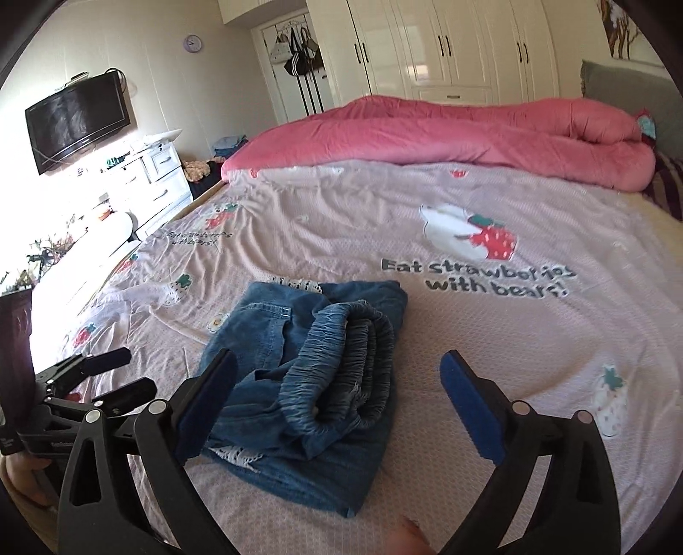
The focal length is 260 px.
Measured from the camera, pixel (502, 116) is 71.9 cm away.
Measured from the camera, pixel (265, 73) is 252.9 cm away.
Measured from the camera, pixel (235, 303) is 34.0 cm away.
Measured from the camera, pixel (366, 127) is 63.7 cm away.
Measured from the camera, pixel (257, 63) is 237.2 cm away.
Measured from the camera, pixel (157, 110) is 137.6 cm away.
